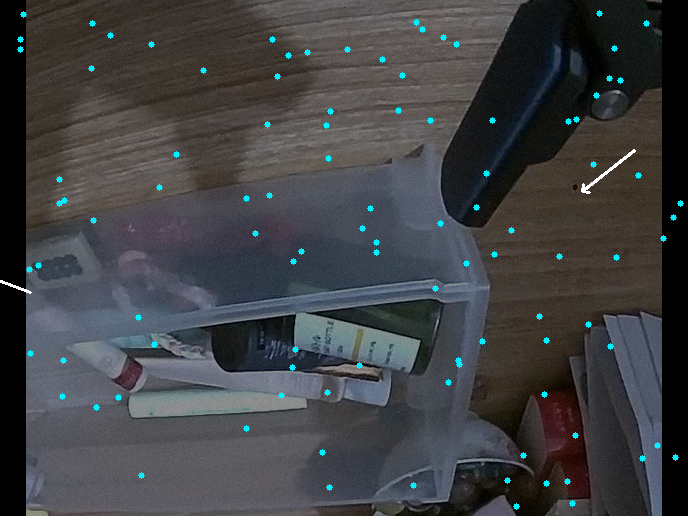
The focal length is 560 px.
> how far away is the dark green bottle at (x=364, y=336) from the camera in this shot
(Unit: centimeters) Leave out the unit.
18.1
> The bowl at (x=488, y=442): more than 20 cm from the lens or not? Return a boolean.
True
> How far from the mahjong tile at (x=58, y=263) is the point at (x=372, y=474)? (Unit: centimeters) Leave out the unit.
19.1
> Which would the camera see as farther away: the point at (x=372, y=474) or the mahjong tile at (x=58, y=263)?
point at (x=372, y=474)
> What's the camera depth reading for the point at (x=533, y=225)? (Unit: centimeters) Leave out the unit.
24.9
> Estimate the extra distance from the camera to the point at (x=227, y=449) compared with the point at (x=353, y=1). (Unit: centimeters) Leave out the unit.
12.4
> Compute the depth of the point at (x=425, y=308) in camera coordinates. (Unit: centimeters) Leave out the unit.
17.8
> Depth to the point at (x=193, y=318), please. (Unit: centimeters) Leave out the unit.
16.5
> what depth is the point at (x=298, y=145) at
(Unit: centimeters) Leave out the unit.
21.3
